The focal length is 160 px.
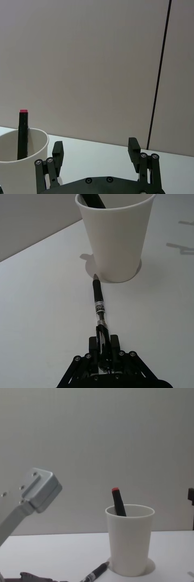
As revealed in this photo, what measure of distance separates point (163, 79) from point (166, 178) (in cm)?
20.7

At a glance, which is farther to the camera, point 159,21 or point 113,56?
point 113,56

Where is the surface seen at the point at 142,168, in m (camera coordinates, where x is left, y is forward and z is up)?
(-0.038, 0.133, -0.060)

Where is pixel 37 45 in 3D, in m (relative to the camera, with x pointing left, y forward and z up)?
(0.141, 0.375, 0.122)

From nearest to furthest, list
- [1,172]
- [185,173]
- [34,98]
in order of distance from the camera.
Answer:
[1,172] → [185,173] → [34,98]

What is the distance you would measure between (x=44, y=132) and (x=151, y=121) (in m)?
0.24

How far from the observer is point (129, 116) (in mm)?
387

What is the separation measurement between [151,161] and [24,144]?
21.1 centimetres

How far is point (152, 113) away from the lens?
37.3 centimetres

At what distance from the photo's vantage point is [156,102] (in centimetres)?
36.0

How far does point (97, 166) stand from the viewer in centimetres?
35.4

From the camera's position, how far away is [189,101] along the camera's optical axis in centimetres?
34.3

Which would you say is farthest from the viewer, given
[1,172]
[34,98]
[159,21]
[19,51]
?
[34,98]

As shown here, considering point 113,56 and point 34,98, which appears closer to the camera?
point 113,56

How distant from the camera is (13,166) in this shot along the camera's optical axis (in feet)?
0.68

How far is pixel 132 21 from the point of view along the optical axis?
1.022ft

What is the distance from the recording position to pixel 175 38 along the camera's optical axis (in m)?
0.30

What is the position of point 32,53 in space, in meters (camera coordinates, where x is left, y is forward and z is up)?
(0.157, 0.385, 0.106)

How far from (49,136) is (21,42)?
259 mm

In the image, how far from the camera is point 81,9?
32.5 cm

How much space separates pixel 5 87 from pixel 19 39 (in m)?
0.15

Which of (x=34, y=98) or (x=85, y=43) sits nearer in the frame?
(x=85, y=43)

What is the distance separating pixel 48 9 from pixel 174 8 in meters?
0.25
